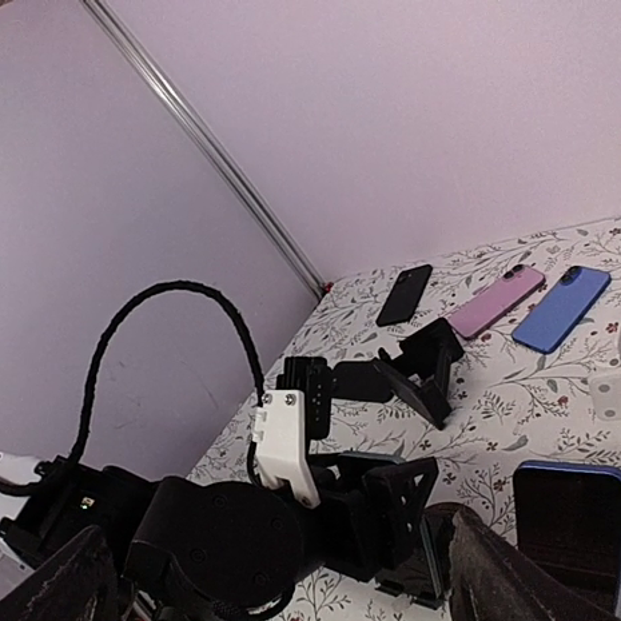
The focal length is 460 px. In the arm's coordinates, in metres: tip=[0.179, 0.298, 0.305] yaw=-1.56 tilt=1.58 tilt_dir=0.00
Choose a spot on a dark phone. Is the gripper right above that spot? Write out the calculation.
Dark phone: at (572, 514)
Going straight down, the gripper lands: below the image
Error right in the image ≈ 0.072 m
Error up in the image ≈ 0.073 m
Image right, in the arm's axes = (cos(yaw), sin(yaw)) = (cos(-1.56), sin(-1.56)) = (0.011, -1.000)
Image up, in the arm's axes = (-sin(yaw), cos(yaw)) = (1.000, 0.011)
Move = error right * image right + error up * image up = 0.072 * (0.011, -1.000) + 0.073 * (1.000, 0.011) = (0.074, -0.071) m
New position = tip + move = (0.179, 0.298) + (0.074, -0.071) = (0.253, 0.227) m
Length of the move = sqrt(0.074^2 + (-0.071)^2) = 0.103 m
Lined up (within 0.02 m)? 0.103 >= 0.02, so no
